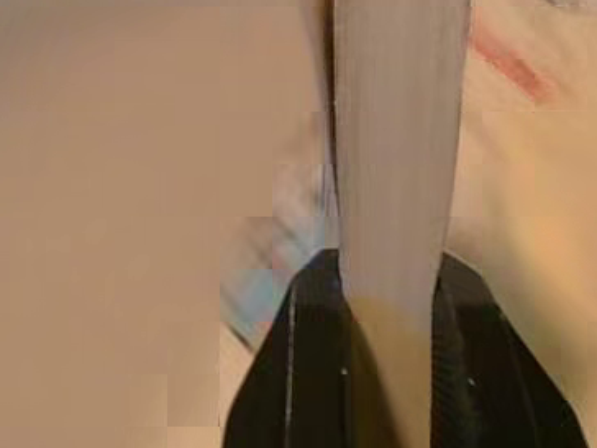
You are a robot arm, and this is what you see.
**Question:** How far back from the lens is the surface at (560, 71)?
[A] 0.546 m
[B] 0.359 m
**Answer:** A

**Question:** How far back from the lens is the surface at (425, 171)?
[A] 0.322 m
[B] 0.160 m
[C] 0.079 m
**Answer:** C

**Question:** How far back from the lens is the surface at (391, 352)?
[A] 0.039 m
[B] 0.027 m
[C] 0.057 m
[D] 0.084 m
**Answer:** D

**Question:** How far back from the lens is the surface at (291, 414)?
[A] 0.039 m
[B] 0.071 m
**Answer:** B

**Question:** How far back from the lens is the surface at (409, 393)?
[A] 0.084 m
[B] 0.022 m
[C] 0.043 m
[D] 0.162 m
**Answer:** A

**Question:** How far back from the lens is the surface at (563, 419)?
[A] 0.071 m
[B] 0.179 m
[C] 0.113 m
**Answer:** A

